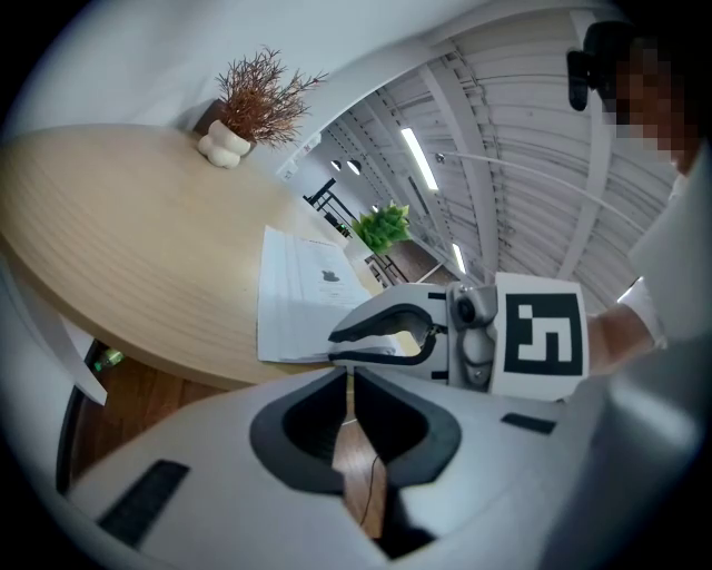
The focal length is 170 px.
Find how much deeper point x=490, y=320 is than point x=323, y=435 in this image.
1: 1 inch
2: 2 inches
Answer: 1: 1 inch
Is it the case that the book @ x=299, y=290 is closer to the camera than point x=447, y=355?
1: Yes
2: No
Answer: 2: No
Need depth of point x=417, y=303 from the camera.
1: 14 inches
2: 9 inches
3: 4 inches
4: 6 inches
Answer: 4: 6 inches
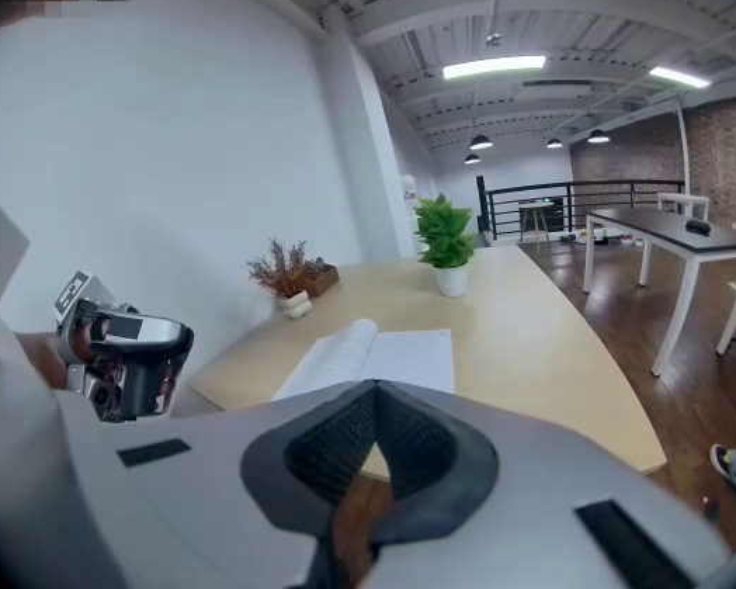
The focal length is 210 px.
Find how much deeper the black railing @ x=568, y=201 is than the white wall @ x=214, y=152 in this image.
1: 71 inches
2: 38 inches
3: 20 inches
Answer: 1: 71 inches
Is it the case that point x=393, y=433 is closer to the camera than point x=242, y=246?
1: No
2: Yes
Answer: 2: Yes
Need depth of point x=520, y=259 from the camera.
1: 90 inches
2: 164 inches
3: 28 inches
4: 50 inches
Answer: 3: 28 inches
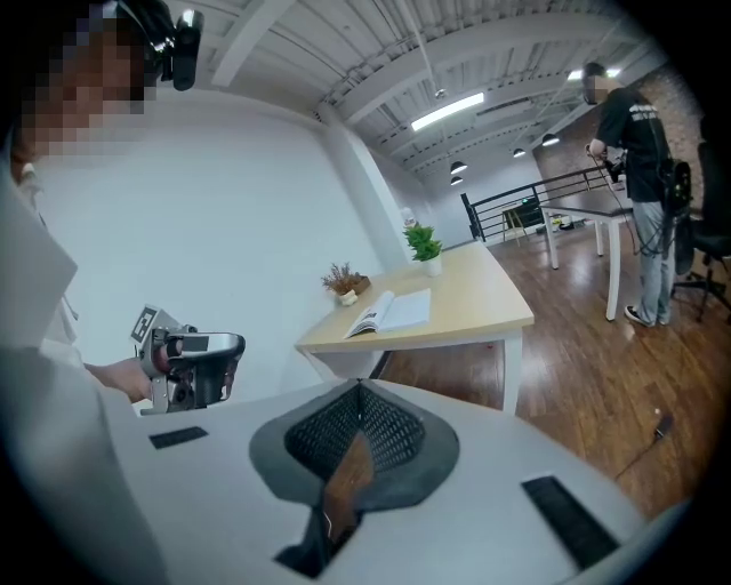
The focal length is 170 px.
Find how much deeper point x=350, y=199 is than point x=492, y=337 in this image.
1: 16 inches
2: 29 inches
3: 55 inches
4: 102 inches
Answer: 3: 55 inches
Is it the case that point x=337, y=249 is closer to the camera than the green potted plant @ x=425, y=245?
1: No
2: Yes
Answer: 1: No
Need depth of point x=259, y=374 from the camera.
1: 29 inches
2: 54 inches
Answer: 1: 29 inches
